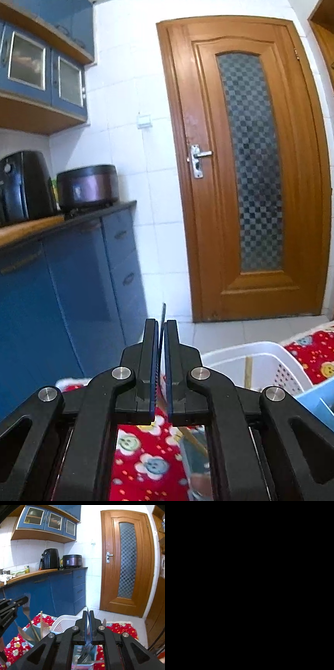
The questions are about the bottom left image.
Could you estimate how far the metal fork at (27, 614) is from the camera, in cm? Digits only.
16.6
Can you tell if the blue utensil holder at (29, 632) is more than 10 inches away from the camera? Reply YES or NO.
NO
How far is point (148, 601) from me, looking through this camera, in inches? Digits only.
36.2
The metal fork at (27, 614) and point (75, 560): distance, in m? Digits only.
1.058
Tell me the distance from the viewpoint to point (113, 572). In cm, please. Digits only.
112.5
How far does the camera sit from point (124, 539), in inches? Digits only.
35.4
